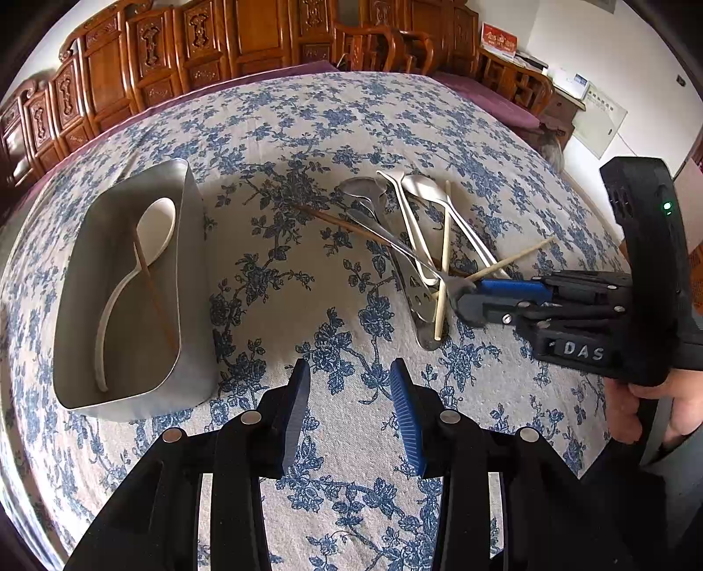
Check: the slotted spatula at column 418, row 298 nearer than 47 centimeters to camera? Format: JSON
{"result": true}
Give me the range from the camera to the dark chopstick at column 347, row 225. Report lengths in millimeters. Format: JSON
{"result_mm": 224}
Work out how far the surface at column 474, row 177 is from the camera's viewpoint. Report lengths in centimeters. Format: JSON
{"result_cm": 28.4}
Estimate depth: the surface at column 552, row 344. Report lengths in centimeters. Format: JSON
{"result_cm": 9.6}
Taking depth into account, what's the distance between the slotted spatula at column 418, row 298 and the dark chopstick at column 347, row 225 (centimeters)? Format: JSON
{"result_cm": 8.6}
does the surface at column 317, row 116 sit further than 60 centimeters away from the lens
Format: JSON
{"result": false}
